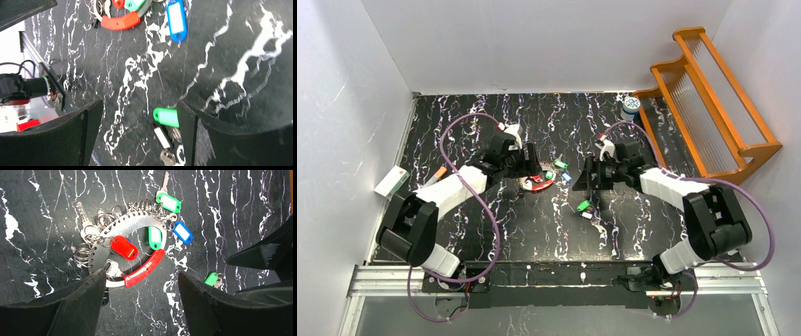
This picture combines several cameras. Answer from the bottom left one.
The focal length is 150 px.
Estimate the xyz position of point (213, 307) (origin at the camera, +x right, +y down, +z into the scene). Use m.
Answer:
(0.034, 0.026, 0.073)

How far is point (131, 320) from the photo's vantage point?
24.2 cm

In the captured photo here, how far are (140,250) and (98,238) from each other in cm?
6.7

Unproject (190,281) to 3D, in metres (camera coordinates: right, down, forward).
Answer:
(0.034, 0.020, 0.109)

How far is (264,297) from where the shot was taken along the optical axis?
0.616 ft

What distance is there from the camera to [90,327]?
0.11 meters

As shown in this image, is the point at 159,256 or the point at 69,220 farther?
the point at 159,256

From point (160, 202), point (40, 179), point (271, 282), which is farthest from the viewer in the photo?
point (271, 282)

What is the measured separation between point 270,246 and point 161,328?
22.4 cm

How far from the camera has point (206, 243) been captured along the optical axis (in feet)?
0.95

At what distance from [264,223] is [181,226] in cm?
26.2

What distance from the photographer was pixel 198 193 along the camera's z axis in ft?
0.88

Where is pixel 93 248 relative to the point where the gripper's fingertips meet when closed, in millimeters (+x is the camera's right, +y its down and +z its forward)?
(-63, -26, 45)

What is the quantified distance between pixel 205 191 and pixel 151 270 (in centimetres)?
17.9

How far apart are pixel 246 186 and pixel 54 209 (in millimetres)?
370

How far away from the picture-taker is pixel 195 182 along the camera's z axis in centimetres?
26.2

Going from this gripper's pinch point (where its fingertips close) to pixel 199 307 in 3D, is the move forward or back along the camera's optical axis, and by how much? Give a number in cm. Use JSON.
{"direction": "back", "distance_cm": 5.8}

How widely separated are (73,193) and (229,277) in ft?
1.11

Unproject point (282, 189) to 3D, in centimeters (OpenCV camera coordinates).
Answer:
(35.3, -16.6, 37.6)

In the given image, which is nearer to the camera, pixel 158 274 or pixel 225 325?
pixel 225 325

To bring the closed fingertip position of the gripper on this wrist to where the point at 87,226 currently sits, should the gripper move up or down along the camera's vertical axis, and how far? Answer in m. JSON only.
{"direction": "up", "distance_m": 0.054}

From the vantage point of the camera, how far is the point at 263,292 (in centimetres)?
18.5

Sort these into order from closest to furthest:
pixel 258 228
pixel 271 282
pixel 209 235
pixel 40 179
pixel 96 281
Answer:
1. pixel 96 281
2. pixel 40 179
3. pixel 209 235
4. pixel 258 228
5. pixel 271 282

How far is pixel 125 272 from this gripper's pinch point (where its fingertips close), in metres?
0.08

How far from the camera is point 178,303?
0.28 meters

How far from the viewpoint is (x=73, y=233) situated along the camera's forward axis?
0.19 metres

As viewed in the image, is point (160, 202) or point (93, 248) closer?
point (93, 248)
